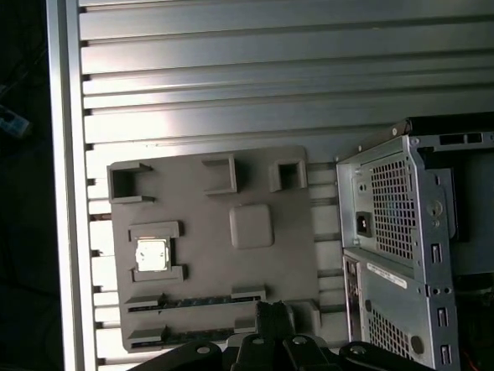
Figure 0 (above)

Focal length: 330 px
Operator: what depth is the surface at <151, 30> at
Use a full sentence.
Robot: The camera is separated from the surface at <151, 30> by 38.2 centimeters.
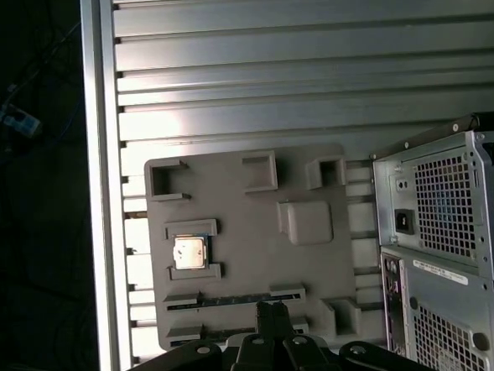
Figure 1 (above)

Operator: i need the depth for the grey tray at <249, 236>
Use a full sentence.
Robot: From the viewpoint of this photo, the grey tray at <249, 236> is 36.0 centimeters away.
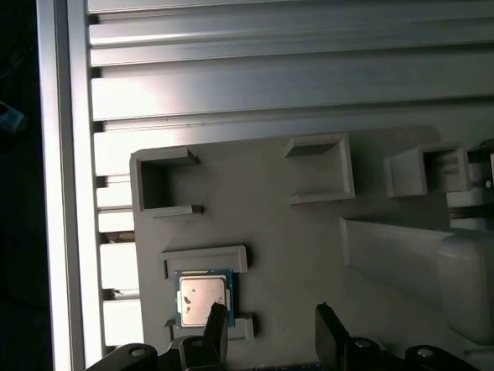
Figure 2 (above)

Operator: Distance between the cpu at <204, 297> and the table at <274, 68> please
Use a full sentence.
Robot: A straight line from the cpu at <204, 297> to the table at <274, 68> would be 16.6 centimeters long.
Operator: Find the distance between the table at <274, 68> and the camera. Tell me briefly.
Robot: The depth of the table at <274, 68> is 24.1 centimeters.
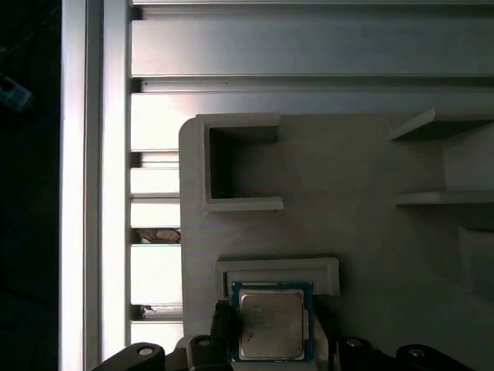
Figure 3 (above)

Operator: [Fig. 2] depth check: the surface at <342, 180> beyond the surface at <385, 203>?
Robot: no
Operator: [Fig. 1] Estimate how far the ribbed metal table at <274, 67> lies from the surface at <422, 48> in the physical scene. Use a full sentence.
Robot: The distance of the surface at <422, 48> from the ribbed metal table at <274, 67> is about 17.2 centimeters.
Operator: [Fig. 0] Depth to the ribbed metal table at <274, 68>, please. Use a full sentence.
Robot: The distance from the camera to the ribbed metal table at <274, 68> is 38.0 centimeters.
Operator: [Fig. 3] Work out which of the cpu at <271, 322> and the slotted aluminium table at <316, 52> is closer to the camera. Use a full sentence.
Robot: Weighing the cpu at <271, 322> against the slotted aluminium table at <316, 52> for camera distance, the nearer is the cpu.
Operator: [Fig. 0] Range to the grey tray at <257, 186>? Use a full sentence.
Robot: The grey tray at <257, 186> lies at roughly 36.5 centimeters from the camera.
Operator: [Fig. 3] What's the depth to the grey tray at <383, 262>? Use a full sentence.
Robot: The distance between the camera and the grey tray at <383, 262> comes out to 16.5 centimeters.
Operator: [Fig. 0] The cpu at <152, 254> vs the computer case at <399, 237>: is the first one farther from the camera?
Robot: yes
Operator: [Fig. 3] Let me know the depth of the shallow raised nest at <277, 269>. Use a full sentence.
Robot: Relative to the camera, the shallow raised nest at <277, 269> sits at a depth of 15.5 centimeters.
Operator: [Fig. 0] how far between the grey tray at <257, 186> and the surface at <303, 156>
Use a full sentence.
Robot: The real-world distance between the grey tray at <257, 186> and the surface at <303, 156> is approximately 6.2 centimeters.
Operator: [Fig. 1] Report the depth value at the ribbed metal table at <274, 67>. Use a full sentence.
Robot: Judging by eye, the ribbed metal table at <274, 67> is 37.8 centimeters from the camera.
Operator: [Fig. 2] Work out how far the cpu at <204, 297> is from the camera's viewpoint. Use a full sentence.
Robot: The range from the camera to the cpu at <204, 297> is 21.1 centimeters.
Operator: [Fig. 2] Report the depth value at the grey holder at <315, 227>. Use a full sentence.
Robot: The distance between the lens and the grey holder at <315, 227> is 22.7 centimeters.
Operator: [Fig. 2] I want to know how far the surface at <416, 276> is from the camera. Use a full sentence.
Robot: Along the camera's viewing axis, the surface at <416, 276> is 12.0 centimeters out.
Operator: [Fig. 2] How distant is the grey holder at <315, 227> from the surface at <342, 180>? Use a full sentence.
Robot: Taking depth into account, the surface at <342, 180> and the grey holder at <315, 227> are 4.6 centimeters apart.
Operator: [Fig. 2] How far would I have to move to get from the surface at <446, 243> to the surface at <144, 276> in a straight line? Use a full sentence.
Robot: Measured point to point, the surface at <446, 243> and the surface at <144, 276> are 18.7 centimeters apart.
